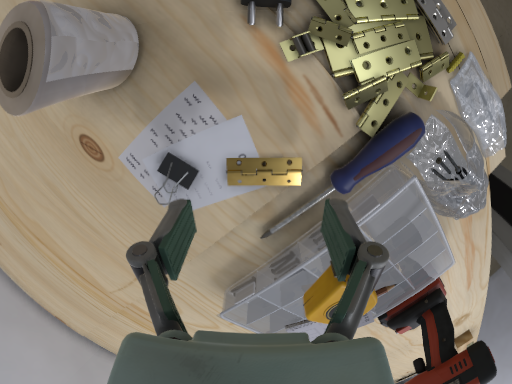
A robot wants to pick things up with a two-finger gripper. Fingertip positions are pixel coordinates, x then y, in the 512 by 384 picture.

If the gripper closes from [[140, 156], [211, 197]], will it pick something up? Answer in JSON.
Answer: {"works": true}

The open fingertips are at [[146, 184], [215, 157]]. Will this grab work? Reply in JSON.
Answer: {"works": false, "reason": "slips"}

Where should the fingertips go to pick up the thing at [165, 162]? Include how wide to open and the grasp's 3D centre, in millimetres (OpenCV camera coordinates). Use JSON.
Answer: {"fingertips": [[150, 158], [199, 194]], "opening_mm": 54, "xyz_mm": [-72, -14, 196]}

